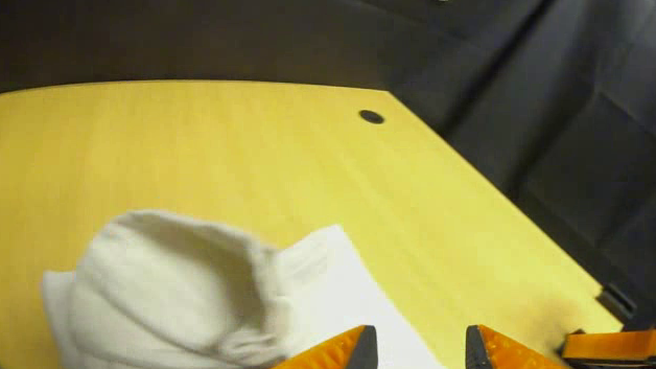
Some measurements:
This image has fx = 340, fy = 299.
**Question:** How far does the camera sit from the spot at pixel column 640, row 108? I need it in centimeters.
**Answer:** 49.9 cm

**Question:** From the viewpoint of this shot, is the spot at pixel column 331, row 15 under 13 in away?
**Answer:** no

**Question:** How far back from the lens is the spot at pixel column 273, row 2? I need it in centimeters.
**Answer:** 44.7 cm

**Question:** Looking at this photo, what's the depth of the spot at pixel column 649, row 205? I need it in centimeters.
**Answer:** 63.1 cm

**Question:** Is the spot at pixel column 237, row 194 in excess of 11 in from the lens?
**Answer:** yes

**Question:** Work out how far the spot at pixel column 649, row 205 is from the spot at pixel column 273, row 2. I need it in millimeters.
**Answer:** 1102 mm

